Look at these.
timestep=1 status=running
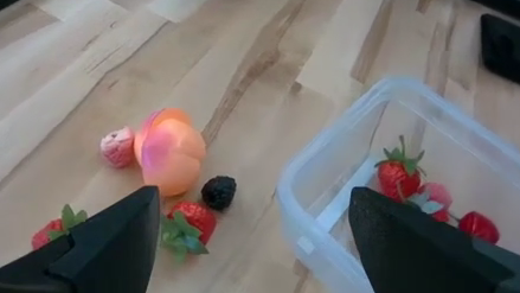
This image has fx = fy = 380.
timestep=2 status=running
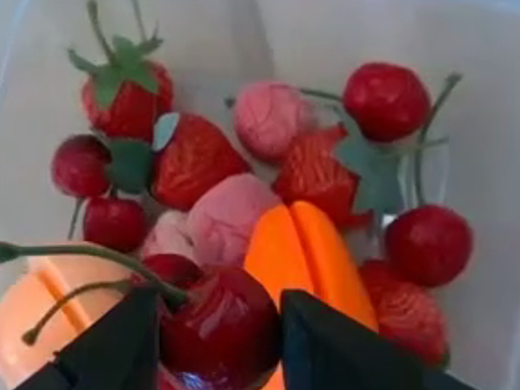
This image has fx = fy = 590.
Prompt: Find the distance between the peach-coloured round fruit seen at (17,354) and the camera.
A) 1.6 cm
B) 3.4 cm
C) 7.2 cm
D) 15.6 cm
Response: D

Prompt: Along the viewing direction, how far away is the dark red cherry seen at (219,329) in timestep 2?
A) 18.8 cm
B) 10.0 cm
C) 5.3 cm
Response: B

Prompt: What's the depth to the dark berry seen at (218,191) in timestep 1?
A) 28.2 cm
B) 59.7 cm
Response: A

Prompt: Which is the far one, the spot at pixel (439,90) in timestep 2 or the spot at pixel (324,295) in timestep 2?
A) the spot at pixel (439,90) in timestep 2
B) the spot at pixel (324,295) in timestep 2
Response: A

